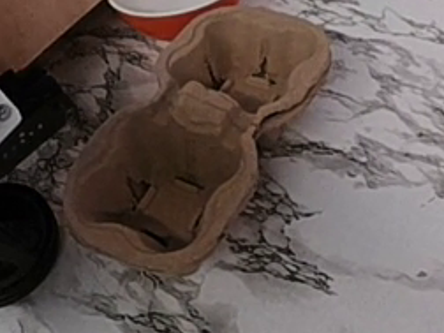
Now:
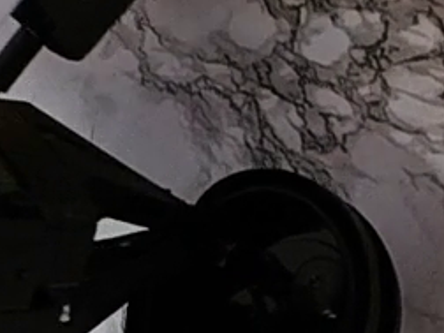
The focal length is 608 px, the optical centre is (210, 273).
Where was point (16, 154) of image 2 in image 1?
moved
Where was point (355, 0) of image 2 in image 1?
hidden
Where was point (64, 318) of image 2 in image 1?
moved
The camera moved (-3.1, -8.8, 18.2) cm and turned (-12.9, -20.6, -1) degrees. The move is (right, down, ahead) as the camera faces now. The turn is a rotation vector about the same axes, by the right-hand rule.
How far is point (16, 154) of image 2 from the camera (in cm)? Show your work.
Same point in image 1: it moved, so can't triangulate
Estimated depth ≈ 13.6 cm
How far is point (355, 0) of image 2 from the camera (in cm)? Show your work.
Same point in image 1: hidden, so can't triangulate
Estimated depth ≈ 25.9 cm
